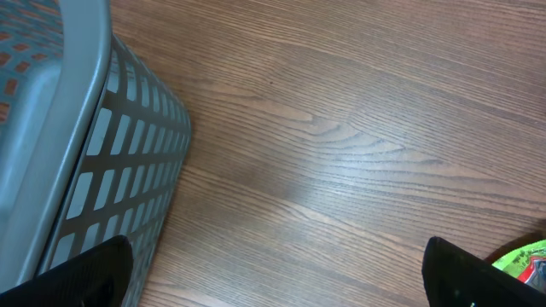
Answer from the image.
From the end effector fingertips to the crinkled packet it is seventeen inches.
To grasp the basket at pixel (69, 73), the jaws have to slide left.
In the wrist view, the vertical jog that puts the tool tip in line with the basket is two inches up.
